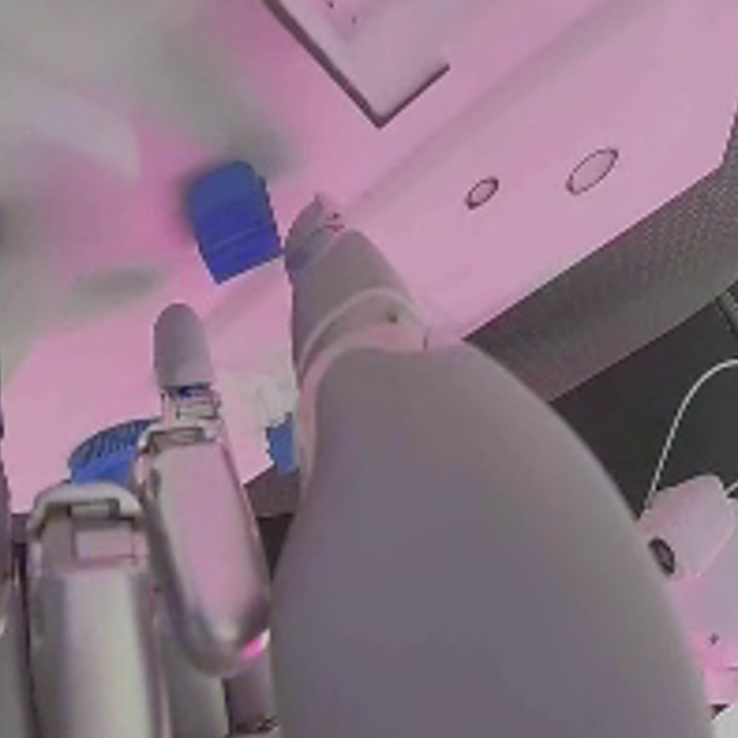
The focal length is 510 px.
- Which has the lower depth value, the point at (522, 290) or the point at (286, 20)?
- It looks like the point at (286, 20) is nearer.
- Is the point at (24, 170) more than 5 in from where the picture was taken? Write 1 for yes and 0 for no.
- 0
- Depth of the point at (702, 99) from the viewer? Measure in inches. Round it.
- Depth: 7 in.
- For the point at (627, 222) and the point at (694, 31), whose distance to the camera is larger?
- It would be the point at (627, 222).
